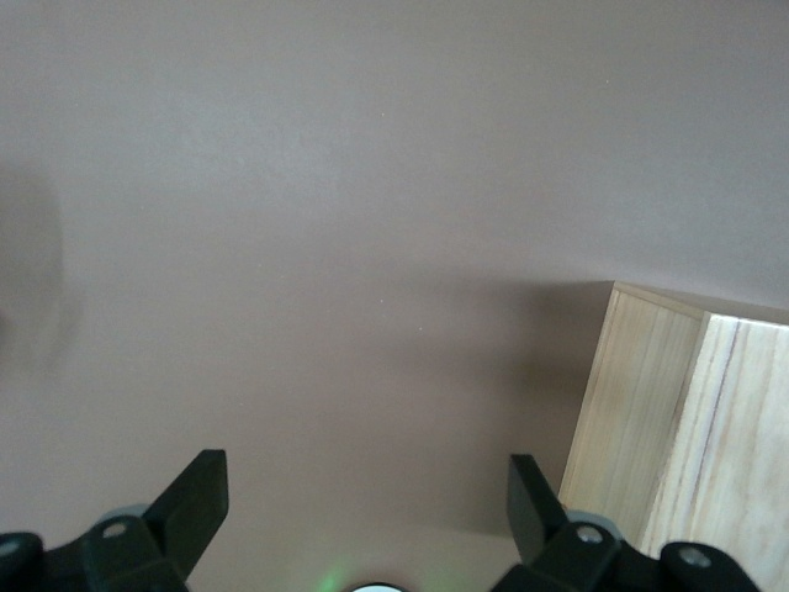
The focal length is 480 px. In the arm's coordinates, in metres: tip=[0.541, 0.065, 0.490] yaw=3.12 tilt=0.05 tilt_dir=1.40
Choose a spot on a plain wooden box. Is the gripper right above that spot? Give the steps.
Plain wooden box: pixel (677, 432)
Where the gripper would land: (393, 295)
Gap right in the image ≈ 0.280 m
Gap up in the image ≈ -0.114 m
Image right, in the arm's axes = (cos(yaw), sin(yaw)) = (cos(3.12), sin(3.12)) = (-1.000, 0.022)
Image up, in the arm's axes = (-sin(yaw), cos(yaw)) = (-0.022, -1.000)
Move = gap right × image right + gap up × image up = 0.280 × (-1.000, 0.022) + (-0.114) × (-0.022, -1.000) = (-0.277, 0.120) m
New position = tip + move = (0.541, 0.065) + (-0.277, 0.120) = (0.264, 0.185) m
Length of the move = √((-0.277)² + 0.120²) = 0.302 m
Lined up (within 0.02 m)? 0.302 ≥ 0.02, so no
